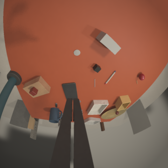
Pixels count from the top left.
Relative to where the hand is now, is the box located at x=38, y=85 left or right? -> left
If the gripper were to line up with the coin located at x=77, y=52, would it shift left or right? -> right
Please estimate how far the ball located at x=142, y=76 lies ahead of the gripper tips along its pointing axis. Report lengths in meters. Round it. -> 0.21 m
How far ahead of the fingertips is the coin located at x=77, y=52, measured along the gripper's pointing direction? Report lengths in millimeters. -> 221 mm
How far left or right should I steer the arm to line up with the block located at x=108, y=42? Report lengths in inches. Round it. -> right: 4 in
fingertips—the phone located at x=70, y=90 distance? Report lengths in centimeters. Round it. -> 32 cm
